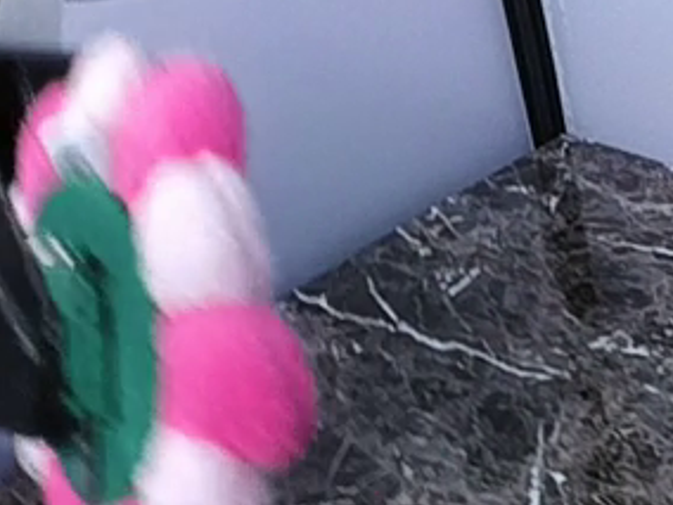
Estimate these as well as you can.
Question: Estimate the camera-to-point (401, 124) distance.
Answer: around 32.3 inches

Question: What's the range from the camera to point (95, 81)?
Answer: around 3.7 inches

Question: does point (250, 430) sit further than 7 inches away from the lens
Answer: no

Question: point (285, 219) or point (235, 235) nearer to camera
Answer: point (235, 235)

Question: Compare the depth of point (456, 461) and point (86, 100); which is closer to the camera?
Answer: point (86, 100)

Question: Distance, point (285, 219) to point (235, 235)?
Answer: around 27.8 inches

